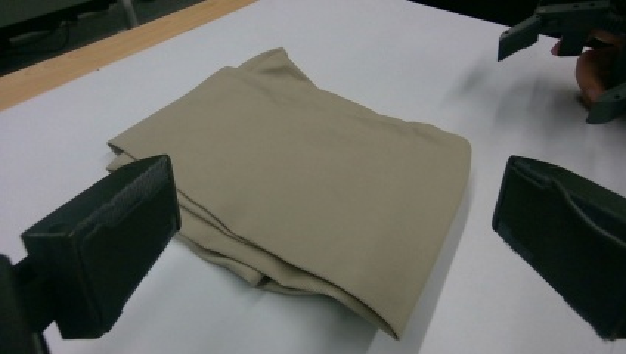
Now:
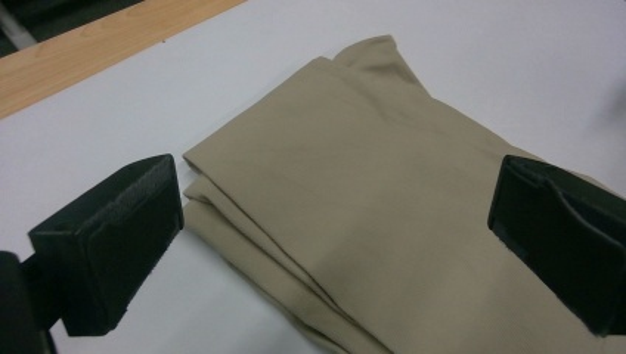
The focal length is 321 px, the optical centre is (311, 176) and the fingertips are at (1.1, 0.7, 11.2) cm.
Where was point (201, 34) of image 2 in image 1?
[131, 62]
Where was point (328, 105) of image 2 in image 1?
[232, 98]
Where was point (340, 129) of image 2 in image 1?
[241, 114]
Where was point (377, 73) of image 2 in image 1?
[273, 74]
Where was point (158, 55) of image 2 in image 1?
[95, 78]
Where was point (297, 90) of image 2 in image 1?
[207, 90]
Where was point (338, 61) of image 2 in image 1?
[242, 68]
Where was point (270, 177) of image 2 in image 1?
[182, 150]
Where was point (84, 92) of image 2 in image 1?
[24, 110]
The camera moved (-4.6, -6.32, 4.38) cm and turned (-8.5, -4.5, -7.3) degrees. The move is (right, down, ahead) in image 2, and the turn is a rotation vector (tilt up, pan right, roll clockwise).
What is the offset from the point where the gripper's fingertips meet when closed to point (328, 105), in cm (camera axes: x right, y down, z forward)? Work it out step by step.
Match in image 1: (232, 98)
Lens distortion: small
With the camera's turn undone = (232, 98) rotated by (8.5, 4.5, 7.3) degrees = (269, 39)
Parallax in y = 39 - 105 = -66 px
Pixels from centre = 39 - 176 = -137 px
Depth = (focal length × move down - pixels from centre × move ahead) / parallax = (321 × (-6.32) - (-137) × 4.38) / (-66) = (-2028.72 - (-600.06)) / (-66) = -1428.66 / (-66) = 21.6 cm
Right of the camera = (x - centre x) × depth / focal length = (328 - 311) × 21.6 / 321 = 1.1 cm
Down from the camera = (y - centre y) × depth / focal length = (105 - 176) × 21.6 / 321 = -4.8 cm
From the fingertips = (right, down, depth) - fingertips = (1.1, -4.8, 21.6) - (1.1, 0.7, 11.2) = (0.0, -5.5, 10.4) cm
Between the fingers? no
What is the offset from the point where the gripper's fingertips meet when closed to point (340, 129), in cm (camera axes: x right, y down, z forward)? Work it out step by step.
Match in image 1: (241, 114)
Lens distortion: small
With the camera's turn undone = (241, 114) rotated by (8.5, 4.5, 7.3) degrees = (276, 57)
Parallax in y = 57 - 129 = -72 px
Pixels from centre = 57 - 176 = -119 px
Depth = (focal length × move down - pixels from centre × move ahead) / parallax = (321 × (-6.32) - (-119) × 4.38) / (-72) = (-2028.72 - (-521.22)) / (-72) = -1507.5 / (-72) = 20.9 cm
Right of the camera = (x - centre x) × depth / focal length = (340 - 311) × 20.9 / 321 = 1.9 cm
Down from the camera = (y - centre y) × depth / focal length = (129 - 176) × 20.9 / 321 = -3.1 cm
From the fingertips = (right, down, depth) - fingertips = (1.9, -3.1, 20.9) - (1.1, 0.7, 11.2) = (0.8, -3.8, 9.7) cm
Between the fingers? no
